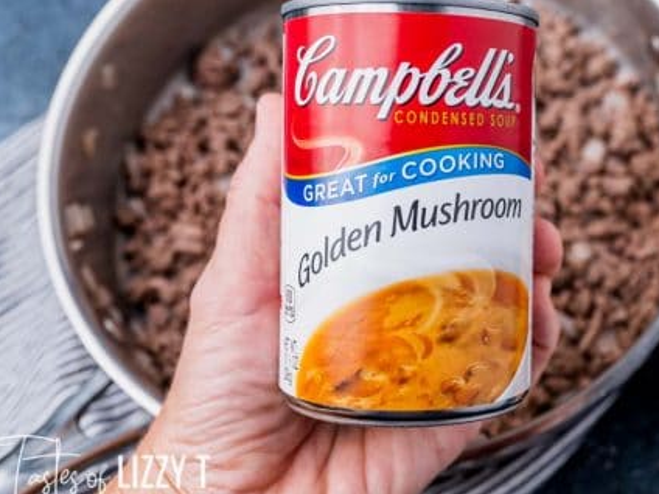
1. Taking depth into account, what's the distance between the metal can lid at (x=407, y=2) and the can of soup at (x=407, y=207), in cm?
5.3
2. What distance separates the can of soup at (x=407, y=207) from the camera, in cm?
35.8
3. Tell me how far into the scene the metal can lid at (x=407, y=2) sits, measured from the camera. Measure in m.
0.350
